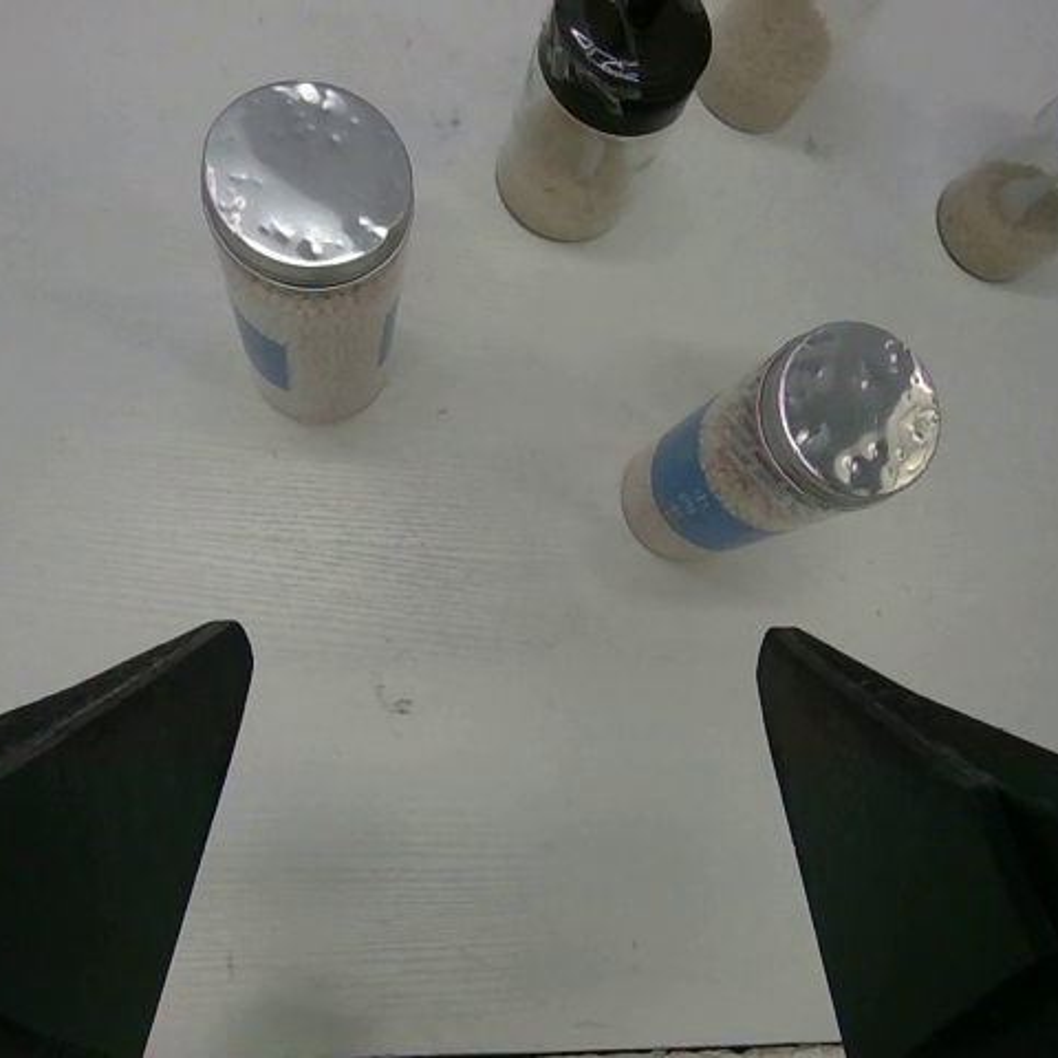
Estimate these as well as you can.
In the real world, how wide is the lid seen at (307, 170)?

5.4 cm

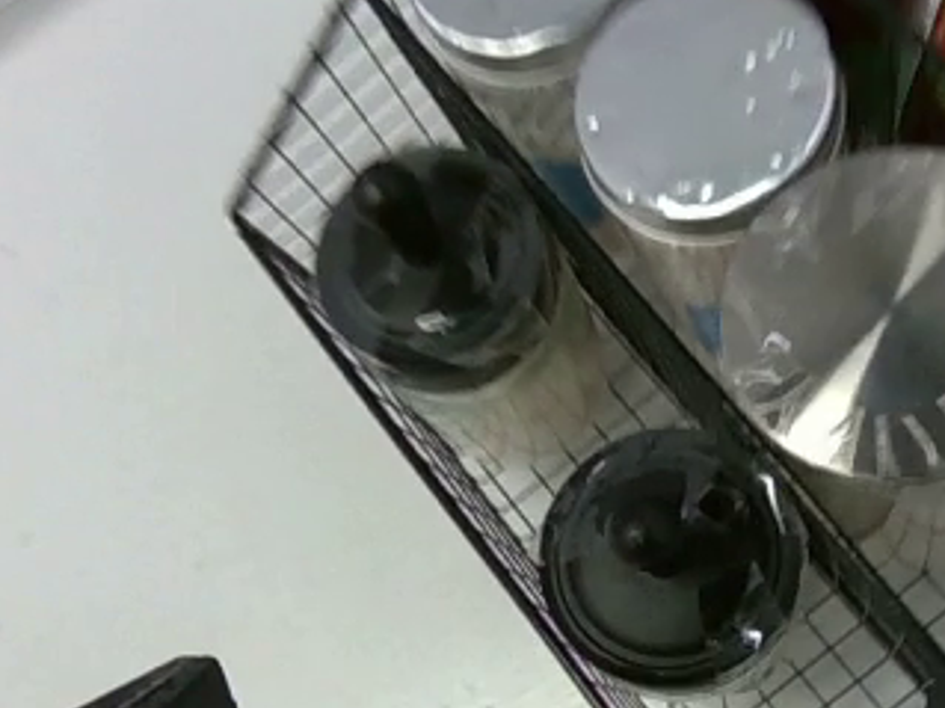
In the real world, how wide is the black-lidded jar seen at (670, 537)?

6.0 cm

